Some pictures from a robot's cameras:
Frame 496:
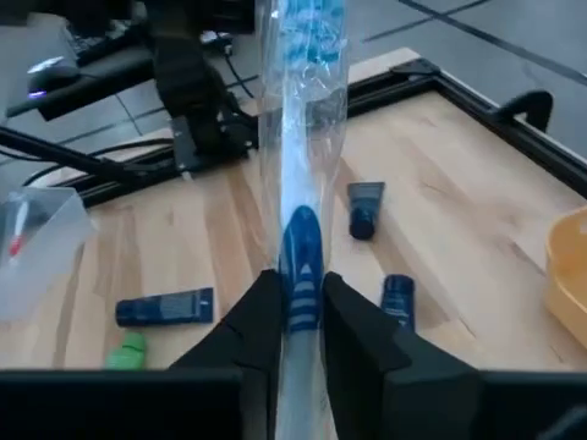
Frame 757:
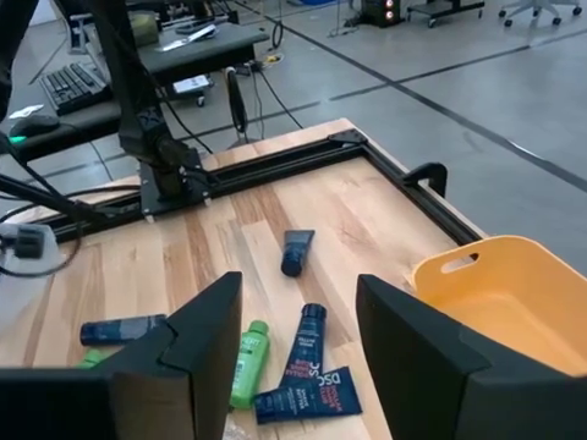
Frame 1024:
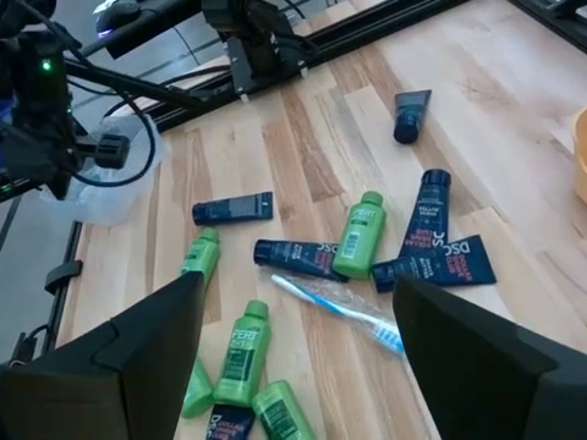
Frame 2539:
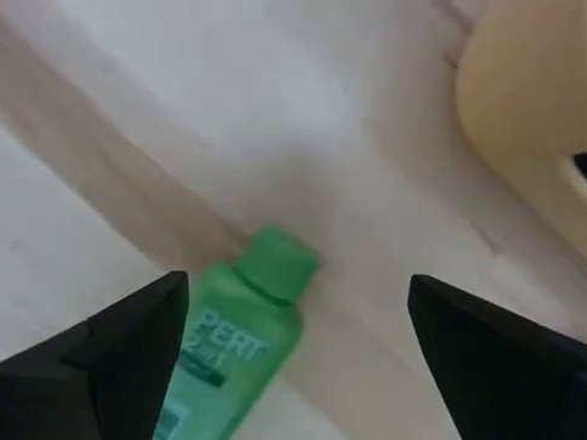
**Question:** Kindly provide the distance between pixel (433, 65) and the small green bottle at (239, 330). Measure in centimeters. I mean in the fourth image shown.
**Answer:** 10.4 centimetres

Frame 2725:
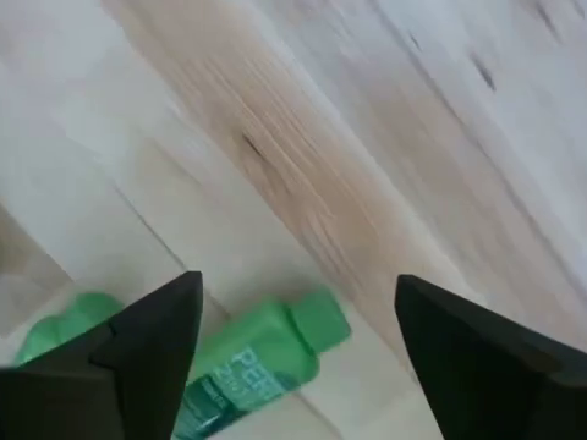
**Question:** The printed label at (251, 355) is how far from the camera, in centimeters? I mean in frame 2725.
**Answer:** 14.8 centimetres

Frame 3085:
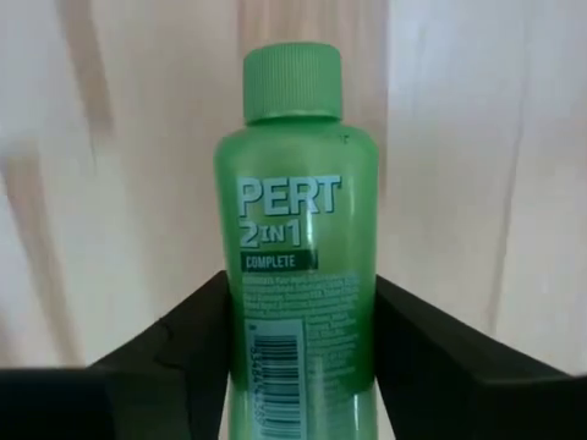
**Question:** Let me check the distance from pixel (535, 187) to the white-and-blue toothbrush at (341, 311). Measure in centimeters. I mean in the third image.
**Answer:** 22.9 centimetres

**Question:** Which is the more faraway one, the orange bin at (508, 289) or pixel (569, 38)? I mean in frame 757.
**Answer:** Pixel (569, 38)

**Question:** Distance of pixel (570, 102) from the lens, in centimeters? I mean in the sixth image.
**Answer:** 12.9 centimetres

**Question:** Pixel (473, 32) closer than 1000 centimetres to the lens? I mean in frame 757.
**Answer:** Yes

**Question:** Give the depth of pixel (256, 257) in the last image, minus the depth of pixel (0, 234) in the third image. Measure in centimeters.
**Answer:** -215.7 centimetres

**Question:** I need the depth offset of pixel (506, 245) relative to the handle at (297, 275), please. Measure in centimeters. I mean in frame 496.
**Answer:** 31.7 centimetres

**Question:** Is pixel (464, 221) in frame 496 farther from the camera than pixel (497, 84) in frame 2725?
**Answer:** Yes

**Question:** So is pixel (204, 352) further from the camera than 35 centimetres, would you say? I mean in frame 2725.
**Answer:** No

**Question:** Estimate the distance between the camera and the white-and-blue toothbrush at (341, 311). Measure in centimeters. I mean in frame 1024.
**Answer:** 38.7 centimetres

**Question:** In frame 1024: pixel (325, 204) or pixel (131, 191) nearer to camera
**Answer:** Pixel (325, 204)

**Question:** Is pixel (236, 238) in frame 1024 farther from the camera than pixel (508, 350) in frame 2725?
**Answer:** Yes

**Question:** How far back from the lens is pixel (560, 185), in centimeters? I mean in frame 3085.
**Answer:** 13.7 centimetres

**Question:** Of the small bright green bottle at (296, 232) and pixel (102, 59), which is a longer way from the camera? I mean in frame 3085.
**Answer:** Pixel (102, 59)

